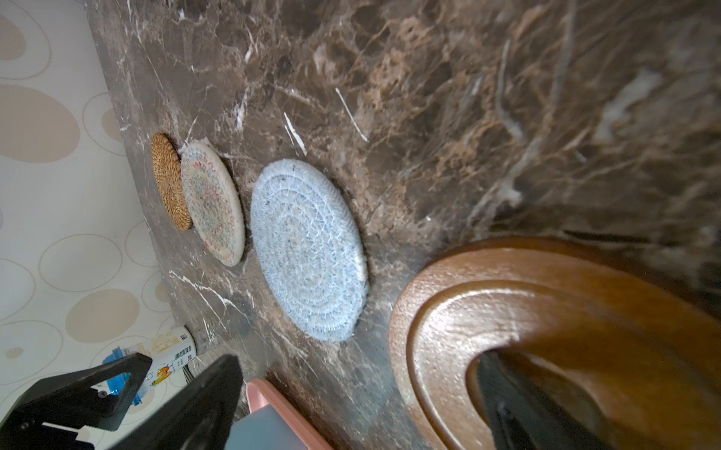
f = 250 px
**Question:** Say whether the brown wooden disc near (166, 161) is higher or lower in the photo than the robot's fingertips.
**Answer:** higher

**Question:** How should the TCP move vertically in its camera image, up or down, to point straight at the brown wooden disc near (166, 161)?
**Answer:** up

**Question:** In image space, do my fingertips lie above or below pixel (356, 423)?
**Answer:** above

